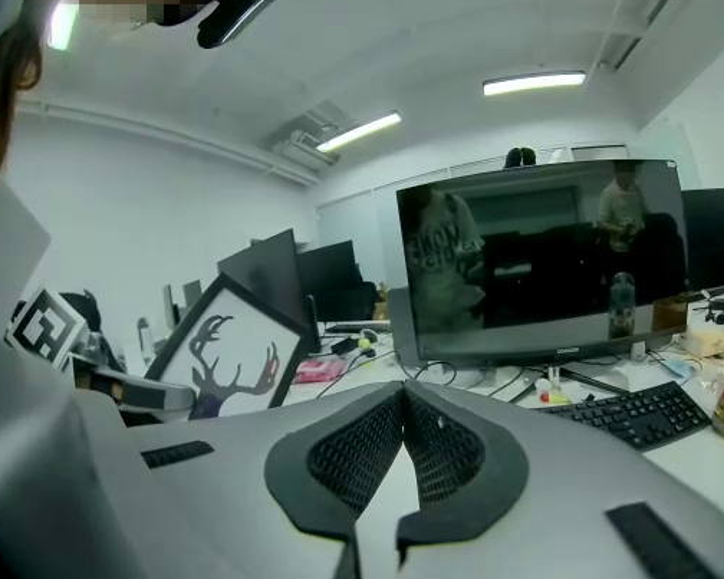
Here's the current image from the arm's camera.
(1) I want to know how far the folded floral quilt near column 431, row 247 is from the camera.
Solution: not in the image
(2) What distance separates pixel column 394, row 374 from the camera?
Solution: 613 mm
